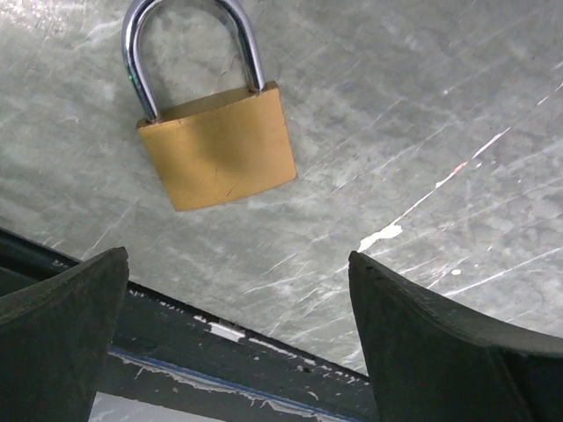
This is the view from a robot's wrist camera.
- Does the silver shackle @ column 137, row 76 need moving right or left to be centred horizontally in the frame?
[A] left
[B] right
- [B] right
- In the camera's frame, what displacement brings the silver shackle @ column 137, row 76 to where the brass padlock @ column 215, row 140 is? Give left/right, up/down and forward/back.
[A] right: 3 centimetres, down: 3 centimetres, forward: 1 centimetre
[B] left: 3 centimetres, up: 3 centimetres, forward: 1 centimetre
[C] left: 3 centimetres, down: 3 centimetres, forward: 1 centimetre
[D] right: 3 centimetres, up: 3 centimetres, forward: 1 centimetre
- [A] right: 3 centimetres, down: 3 centimetres, forward: 1 centimetre
